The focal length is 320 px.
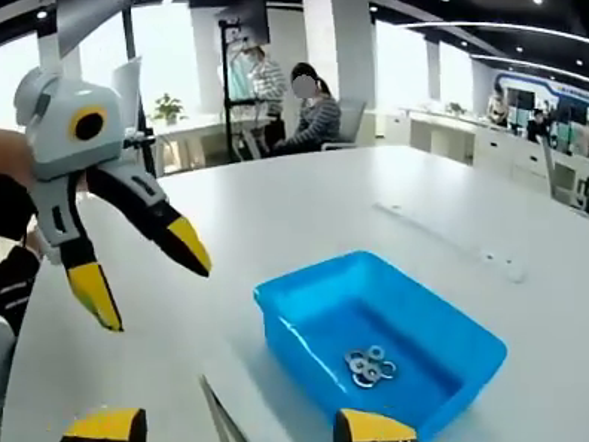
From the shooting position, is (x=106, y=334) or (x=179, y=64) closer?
(x=106, y=334)

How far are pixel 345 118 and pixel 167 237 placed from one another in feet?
7.424

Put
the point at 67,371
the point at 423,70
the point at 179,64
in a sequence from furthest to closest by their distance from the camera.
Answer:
the point at 423,70
the point at 179,64
the point at 67,371

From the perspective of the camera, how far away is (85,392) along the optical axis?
18.5cm

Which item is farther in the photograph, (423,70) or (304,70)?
(423,70)

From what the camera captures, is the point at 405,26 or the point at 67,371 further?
the point at 405,26

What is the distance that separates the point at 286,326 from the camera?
20.4 centimetres

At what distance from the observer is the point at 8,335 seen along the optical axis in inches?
8.67

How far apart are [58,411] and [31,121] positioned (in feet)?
0.752

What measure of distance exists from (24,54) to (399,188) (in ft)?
15.723

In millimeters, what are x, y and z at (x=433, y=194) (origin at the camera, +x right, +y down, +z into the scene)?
(301, -66, 634)

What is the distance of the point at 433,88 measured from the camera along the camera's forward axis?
5444 mm

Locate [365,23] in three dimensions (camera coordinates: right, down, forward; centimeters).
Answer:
(114.2, -293.6, 390.5)

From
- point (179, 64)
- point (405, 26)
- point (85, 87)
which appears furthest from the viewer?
point (405, 26)

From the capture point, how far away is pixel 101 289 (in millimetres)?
175

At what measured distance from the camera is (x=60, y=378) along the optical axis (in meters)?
0.191

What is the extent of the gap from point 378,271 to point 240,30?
2011 millimetres

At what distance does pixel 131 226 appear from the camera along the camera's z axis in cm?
49.7

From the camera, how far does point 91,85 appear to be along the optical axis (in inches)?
7.07

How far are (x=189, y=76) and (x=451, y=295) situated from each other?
14.625ft

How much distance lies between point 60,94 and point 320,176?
616 millimetres

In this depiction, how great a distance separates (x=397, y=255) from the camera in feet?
1.290

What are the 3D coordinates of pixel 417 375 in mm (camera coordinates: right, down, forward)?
(102, 116, 214)
